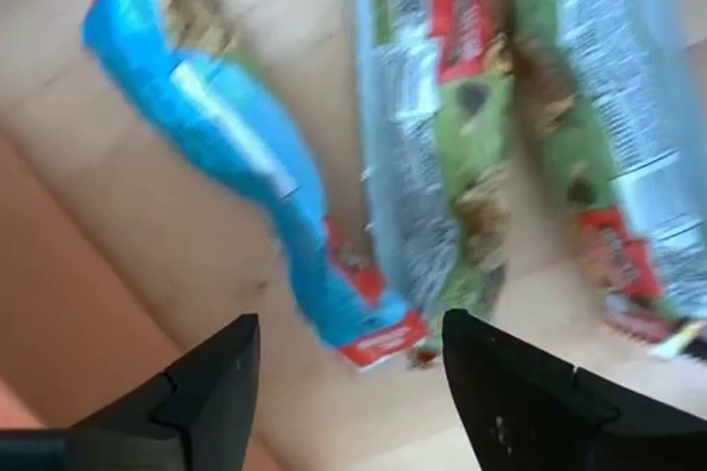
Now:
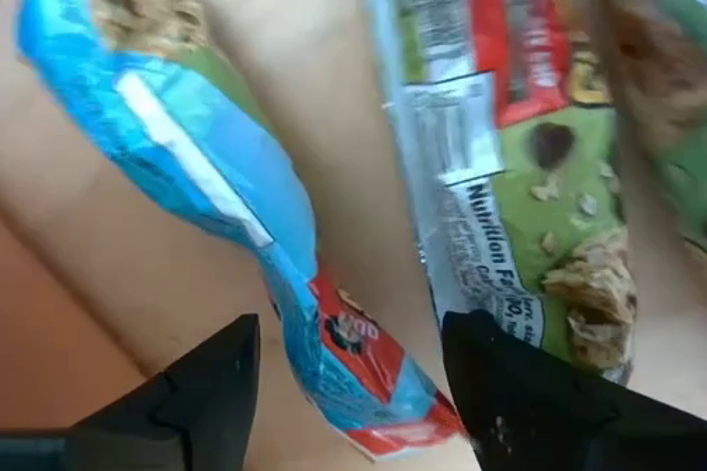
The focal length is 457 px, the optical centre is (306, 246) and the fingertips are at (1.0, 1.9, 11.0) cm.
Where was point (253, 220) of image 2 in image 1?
[280, 174]
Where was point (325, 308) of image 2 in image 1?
[334, 237]
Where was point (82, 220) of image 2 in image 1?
[106, 175]
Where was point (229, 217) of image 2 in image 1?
[260, 172]
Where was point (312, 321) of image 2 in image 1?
[322, 249]
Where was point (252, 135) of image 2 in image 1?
[277, 113]
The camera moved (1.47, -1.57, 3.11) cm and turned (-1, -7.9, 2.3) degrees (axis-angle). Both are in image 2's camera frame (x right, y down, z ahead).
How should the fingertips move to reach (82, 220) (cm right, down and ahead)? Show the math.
In image 1: (106, 175)
Lens distortion: small
With the camera's turn undone = (106, 175) rotated by (1, 7.9, -2.3) degrees = (174, 177)
Shift in x = 174 - 82 = 92 px
Pixels from centre = 174 - 306 = -132 px
Depth = (focal length * move right - pixels from centre * move ahead) / shift = (457 * 1.47 - (-132) * 3.11) / 92 = (671.79 - (-410.52)) / 92 = 1082.31 / 92 = 11.8 cm
Right of the camera = (x - centre x) * depth / focal length = (82 - 306) * 11.8 / 457 = -5.8 cm
Down from the camera = (y - centre y) * depth / focal length = (220 - 246) * 11.8 / 457 = -0.7 cm
From the fingertips = (right, down, depth) - fingertips = (-5.8, -0.7, 11.8) - (1.0, 1.9, 11.0) = (-6.8, -2.6, 0.8) cm
If I closed now, would that point be between the fingertips? no
